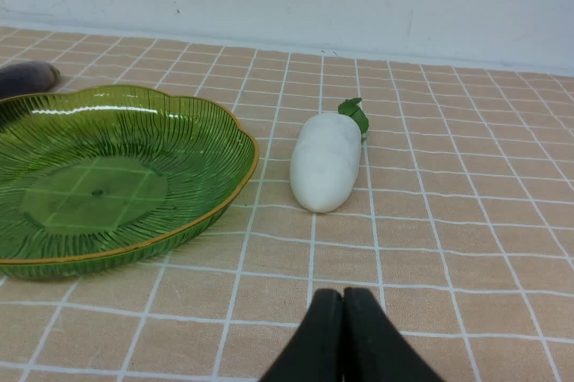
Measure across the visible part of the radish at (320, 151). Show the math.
Physical size ≈ 5.3 cm
Edge pixels: (295, 145), (359, 160)
Size in pixels = √((359 − 295)² + (160 − 145)²) = 66 px
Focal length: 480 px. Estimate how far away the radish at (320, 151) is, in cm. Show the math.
Depth = focal length × physical size / size in pixels = 480 × 5.3 / 66 = 38.5 cm
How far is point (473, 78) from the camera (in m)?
0.653
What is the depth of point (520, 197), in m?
0.424
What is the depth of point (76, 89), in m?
0.541
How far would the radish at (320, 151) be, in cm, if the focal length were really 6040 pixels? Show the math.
Depth = focal length × physical size / size in pixels = 6040 × 5.3 / 66 = 485.0 cm
